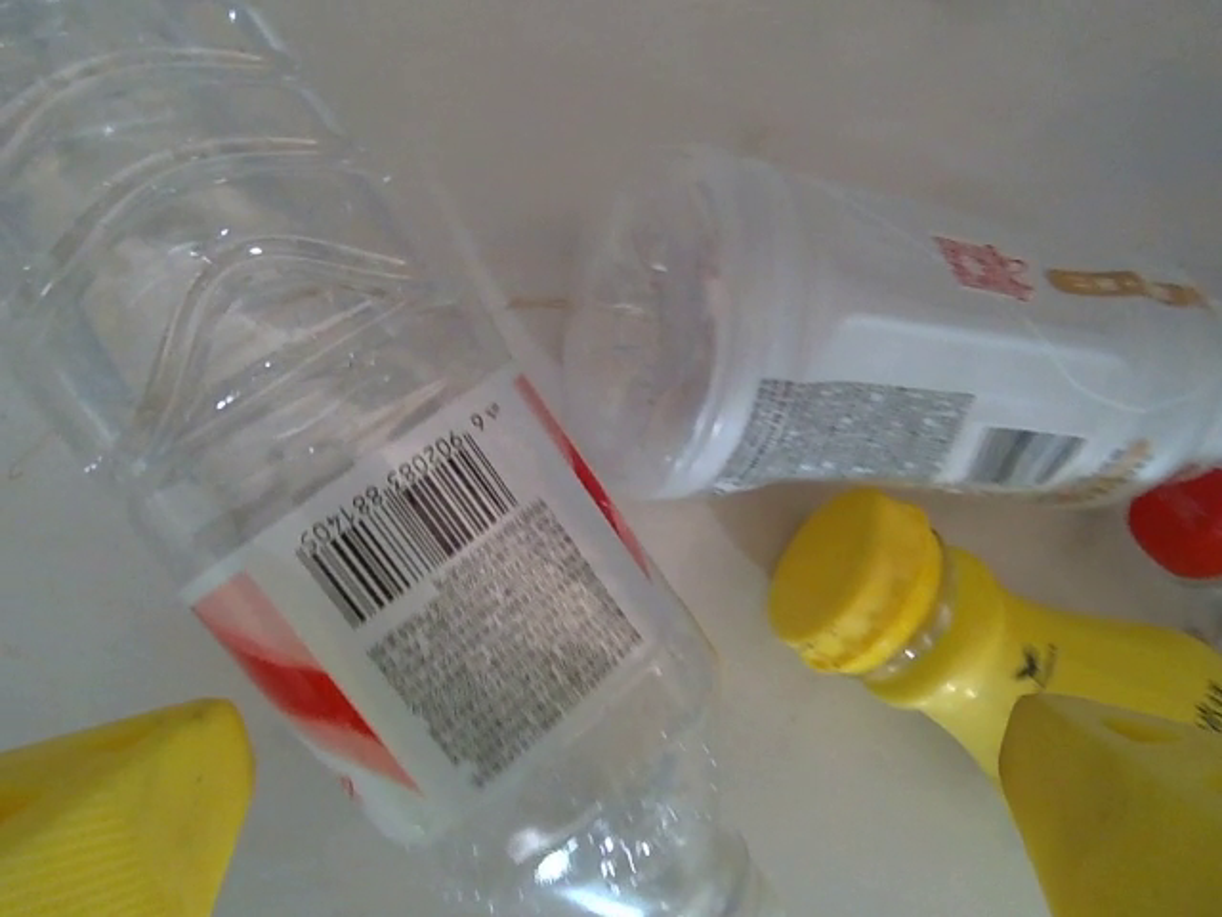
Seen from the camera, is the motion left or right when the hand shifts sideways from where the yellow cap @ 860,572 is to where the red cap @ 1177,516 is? right
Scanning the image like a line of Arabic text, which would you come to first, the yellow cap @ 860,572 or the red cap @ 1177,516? the red cap
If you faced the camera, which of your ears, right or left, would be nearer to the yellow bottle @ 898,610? left
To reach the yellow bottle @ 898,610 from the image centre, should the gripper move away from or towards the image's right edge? towards
